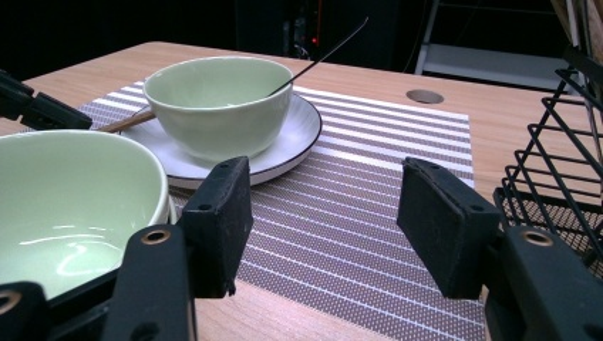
For the surface at (107, 84) and the surface at (285, 132), which is farther from the camera? Return JSON. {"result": "surface at (107, 84)"}
between the surface at (236, 81) and the surface at (400, 293) which is further from camera
Return JSON. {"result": "surface at (236, 81)"}
Quick sanity check: the surface at (468, 101) more than 50 centimetres out from the camera? Return JSON. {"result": false}
In this image, which is closer: the surface at (379, 228) or the surface at (464, 27)? Return JSON. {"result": "surface at (379, 228)"}
What distance is there between the surface at (236, 81) and the surface at (379, 228)? In centimeters, please. Return JSON. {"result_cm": 19.5}
